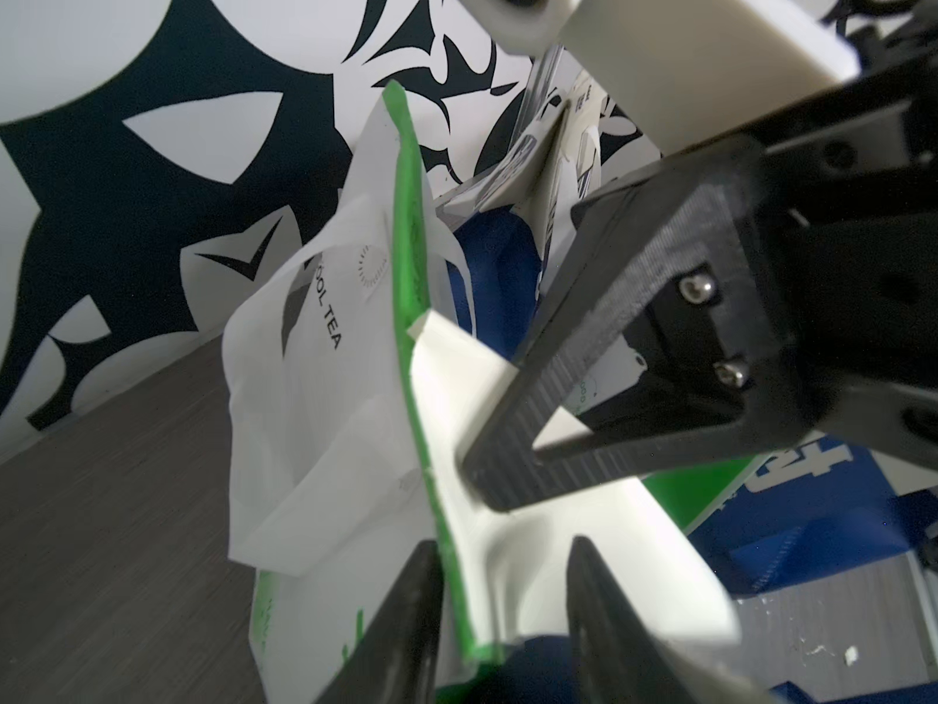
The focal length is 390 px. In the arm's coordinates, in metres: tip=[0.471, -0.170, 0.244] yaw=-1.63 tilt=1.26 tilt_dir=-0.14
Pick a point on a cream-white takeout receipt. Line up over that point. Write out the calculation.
Cream-white takeout receipt: pixel (540, 542)
Where the gripper would land: (498, 561)
Gap right in the picture ≈ 0.009 m
Gap up in the picture ≈ 0.003 m
Picture right, in the arm's axes = (cos(yaw), sin(yaw)) = (cos(-1.63), sin(-1.63)) = (-0.059, -0.998)
Picture up, in the arm's axes = (-sin(yaw), cos(yaw)) = (0.998, -0.059)
Move = gap right · picture right + gap up · picture up = 0.009 · (-0.059, -0.998) + 0.003 · (0.998, -0.059) = (0.002, -0.009) m
Goal = tip + move = (0.471, -0.170) + (0.002, -0.009) = (0.473, -0.179) m
Length of the move = √(0.002² + (-0.009)²) = 0.009 m
Lined up already (within 0.02 m)? 0.009 < 0.02, so yes
